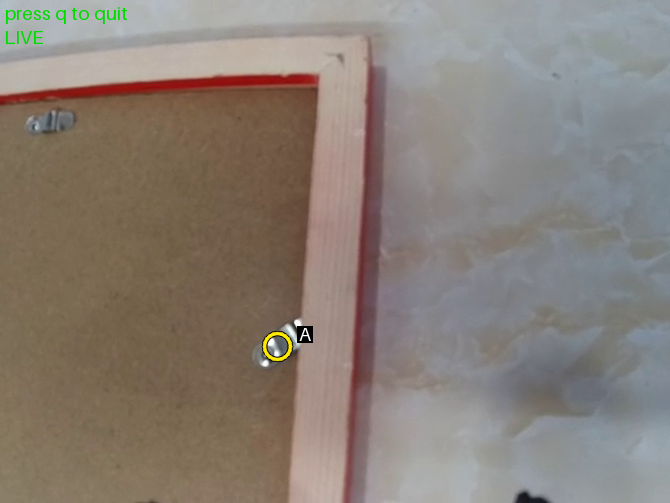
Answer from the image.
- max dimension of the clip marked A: 18 mm
